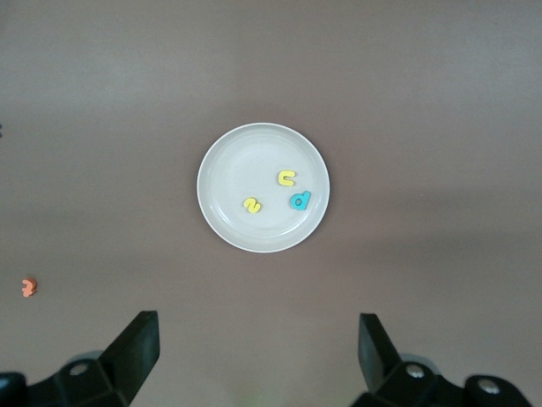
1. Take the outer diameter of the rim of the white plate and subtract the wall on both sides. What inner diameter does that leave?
~18.9 cm.
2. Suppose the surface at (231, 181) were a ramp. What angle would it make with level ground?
~3°.
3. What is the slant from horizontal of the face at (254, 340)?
~0°.
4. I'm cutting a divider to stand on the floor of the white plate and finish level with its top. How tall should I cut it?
~1.6 cm.
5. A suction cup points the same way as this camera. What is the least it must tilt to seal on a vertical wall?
~76°.
